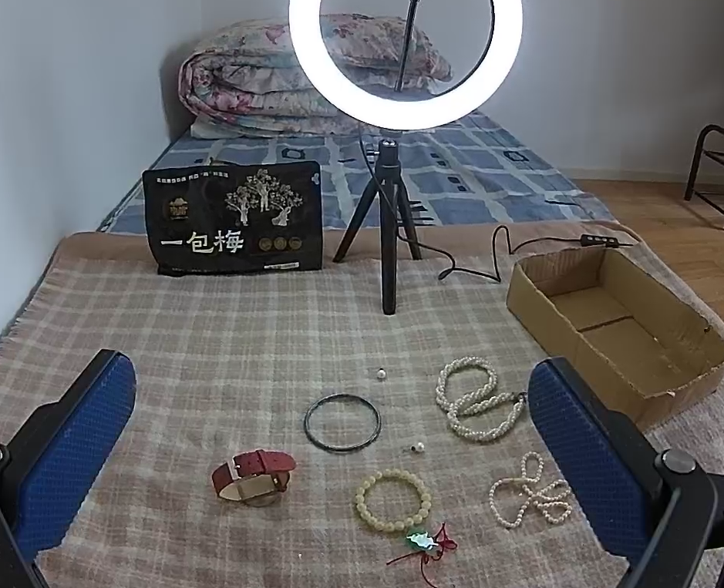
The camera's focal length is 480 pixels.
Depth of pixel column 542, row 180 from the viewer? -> ~1.019 m
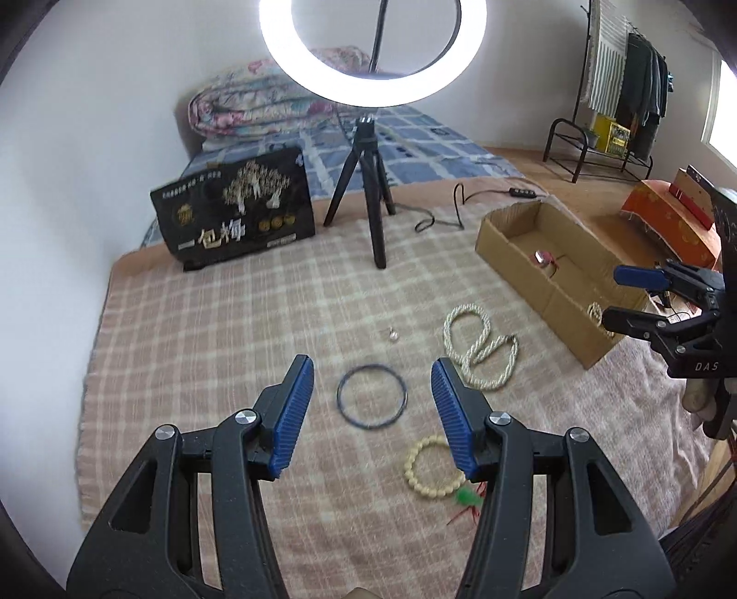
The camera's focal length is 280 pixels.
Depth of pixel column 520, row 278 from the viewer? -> ~0.334 m
